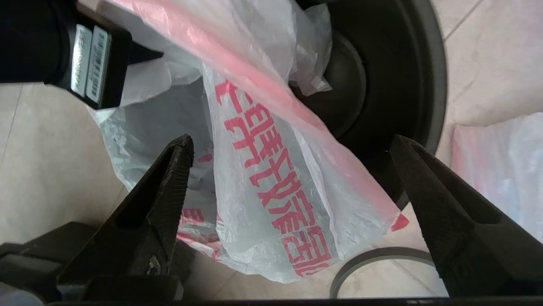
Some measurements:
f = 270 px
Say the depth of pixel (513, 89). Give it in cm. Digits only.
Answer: 37.2
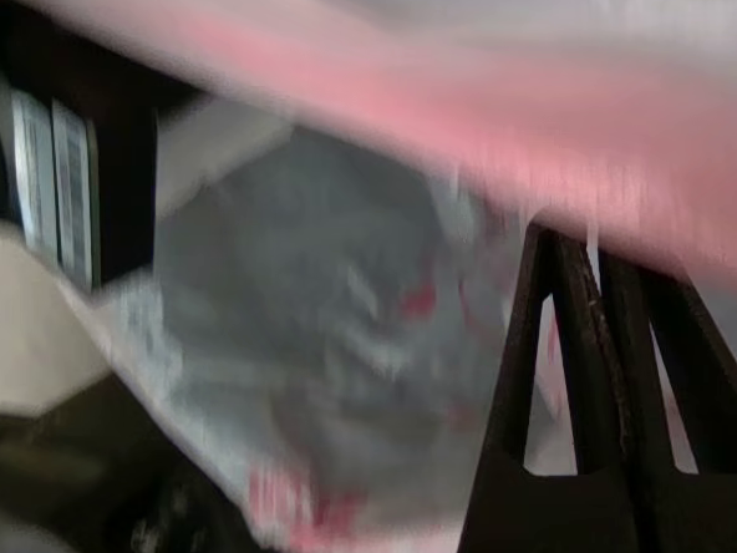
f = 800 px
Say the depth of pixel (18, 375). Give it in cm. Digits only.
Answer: 98.2
